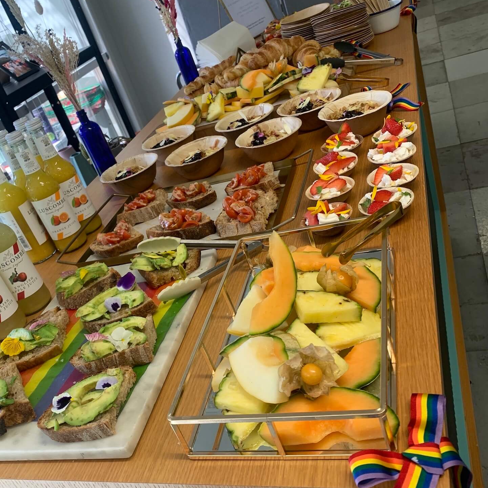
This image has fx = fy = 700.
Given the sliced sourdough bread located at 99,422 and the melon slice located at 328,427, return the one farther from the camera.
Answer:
sliced sourdough bread
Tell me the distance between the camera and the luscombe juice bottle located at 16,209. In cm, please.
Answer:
112.7
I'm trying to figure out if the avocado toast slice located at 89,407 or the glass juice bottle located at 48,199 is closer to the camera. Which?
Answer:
avocado toast slice
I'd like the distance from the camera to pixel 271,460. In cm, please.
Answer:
67.6
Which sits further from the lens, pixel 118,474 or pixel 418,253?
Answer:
pixel 418,253
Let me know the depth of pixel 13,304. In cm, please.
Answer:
100.1
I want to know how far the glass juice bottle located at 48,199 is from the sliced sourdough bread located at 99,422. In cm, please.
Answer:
48.9
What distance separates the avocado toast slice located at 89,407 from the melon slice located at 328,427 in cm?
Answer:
28.2
